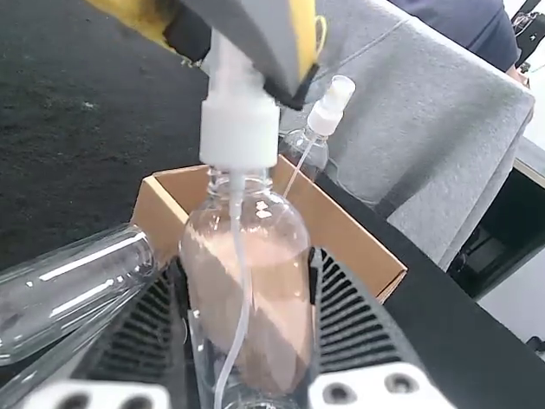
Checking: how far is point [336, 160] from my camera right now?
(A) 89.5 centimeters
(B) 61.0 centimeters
B

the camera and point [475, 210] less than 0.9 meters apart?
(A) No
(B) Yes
B

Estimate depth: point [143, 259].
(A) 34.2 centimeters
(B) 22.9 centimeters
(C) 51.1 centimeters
B

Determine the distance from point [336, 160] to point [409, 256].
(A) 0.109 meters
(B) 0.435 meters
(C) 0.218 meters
C

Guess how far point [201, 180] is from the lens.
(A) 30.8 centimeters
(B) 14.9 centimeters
A

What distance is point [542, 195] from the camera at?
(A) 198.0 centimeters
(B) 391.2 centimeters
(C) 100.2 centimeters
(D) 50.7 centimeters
C

